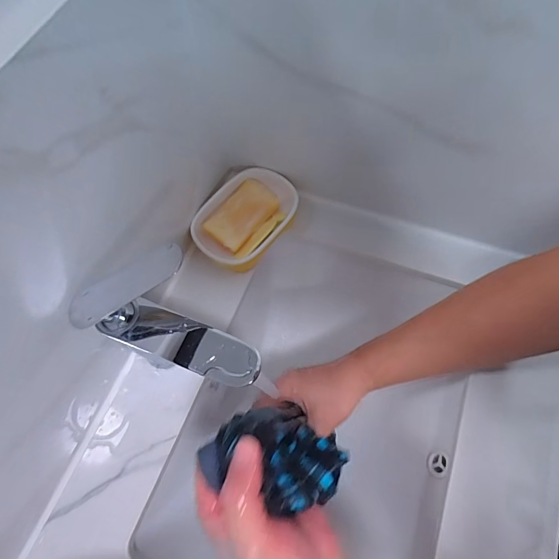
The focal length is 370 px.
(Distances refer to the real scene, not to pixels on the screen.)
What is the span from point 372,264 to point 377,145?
15.9 cm

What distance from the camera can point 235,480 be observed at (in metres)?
0.220

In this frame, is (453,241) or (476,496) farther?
(453,241)

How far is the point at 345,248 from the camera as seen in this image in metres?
0.503

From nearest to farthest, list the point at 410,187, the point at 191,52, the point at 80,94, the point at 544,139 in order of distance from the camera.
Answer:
1. the point at 80,94
2. the point at 544,139
3. the point at 191,52
4. the point at 410,187

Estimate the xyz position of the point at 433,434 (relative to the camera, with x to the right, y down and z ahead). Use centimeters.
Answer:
(19.4, 19.4, 46.8)

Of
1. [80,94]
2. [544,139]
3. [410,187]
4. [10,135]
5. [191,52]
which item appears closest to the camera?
[10,135]

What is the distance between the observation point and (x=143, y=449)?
41.1cm

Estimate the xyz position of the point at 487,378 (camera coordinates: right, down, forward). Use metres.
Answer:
(0.233, 0.111, 0.419)

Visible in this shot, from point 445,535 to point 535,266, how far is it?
27.4 cm

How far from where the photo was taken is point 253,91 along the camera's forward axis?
1.285 feet

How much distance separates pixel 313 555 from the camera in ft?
0.767

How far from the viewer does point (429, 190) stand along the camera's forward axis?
423 mm

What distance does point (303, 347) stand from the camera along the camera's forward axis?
59.8cm

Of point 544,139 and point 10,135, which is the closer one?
point 10,135

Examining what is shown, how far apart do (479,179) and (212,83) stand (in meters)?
0.293

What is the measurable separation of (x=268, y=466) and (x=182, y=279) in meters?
0.300

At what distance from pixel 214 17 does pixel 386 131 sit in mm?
194

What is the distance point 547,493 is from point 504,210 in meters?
0.290

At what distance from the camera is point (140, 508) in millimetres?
385

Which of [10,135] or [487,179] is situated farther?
[487,179]

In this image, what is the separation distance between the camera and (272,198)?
1.661ft

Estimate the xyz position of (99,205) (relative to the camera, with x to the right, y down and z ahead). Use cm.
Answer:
(-15.5, -6.4, 32.0)
